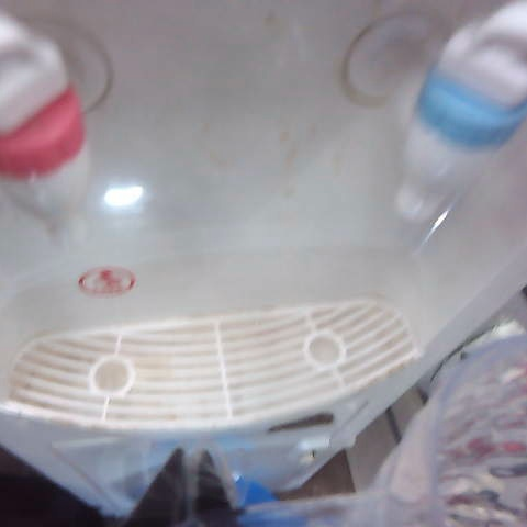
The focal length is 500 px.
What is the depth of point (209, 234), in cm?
22.4
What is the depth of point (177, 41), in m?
0.14
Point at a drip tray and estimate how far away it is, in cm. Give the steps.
Position in the image: (265, 367)
Opposite edges: (9, 395), (416, 350)
Size in pixels = √((416 − 9)² + (395 − 350)²) = 409 px
Real size ≈ 22.7 cm
Distance from the camera = focal length × real size ÷ size in pixels = 500 × 22.7 ÷ 409 = 27.8 cm
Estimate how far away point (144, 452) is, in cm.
42.4
